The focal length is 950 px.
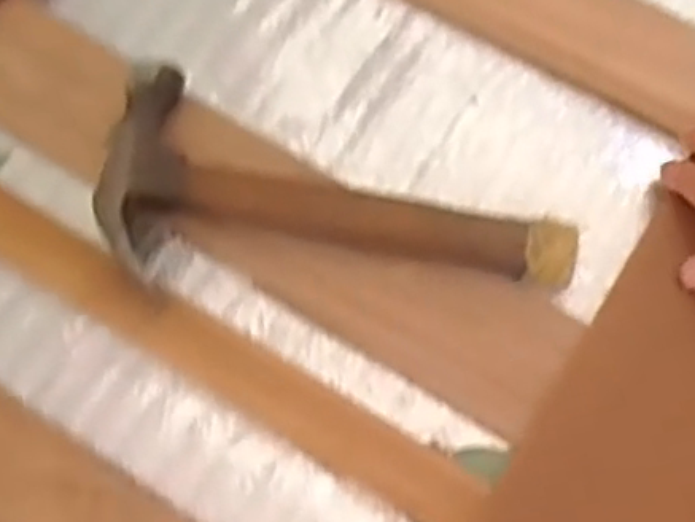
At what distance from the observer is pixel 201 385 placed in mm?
537

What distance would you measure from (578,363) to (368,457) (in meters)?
0.127

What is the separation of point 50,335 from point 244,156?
15.2 centimetres

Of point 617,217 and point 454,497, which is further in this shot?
point 617,217

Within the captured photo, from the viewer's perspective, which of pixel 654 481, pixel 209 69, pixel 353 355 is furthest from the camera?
pixel 209 69

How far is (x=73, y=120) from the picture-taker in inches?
24.05

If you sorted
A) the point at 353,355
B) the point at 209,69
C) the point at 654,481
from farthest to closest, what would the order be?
the point at 209,69
the point at 353,355
the point at 654,481

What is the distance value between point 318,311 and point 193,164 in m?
0.113

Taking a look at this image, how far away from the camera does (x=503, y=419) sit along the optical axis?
523 mm

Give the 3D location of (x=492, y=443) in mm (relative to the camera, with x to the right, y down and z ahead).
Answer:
(79, 99, 518)

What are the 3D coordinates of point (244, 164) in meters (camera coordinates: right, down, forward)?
(-0.061, -0.057, 0.566)

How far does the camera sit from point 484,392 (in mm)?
528

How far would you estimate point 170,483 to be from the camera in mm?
516

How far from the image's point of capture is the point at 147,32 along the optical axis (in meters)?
0.631

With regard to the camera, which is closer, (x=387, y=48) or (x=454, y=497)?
(x=454, y=497)

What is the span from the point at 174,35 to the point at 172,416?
0.254m

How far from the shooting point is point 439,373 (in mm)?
534

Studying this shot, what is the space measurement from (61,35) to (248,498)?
0.324 metres

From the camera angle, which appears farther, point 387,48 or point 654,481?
point 387,48

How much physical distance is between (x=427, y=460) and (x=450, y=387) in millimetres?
44

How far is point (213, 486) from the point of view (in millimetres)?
515

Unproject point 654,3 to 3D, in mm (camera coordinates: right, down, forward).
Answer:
(199, -167, 613)

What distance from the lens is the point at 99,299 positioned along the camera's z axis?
0.559 metres
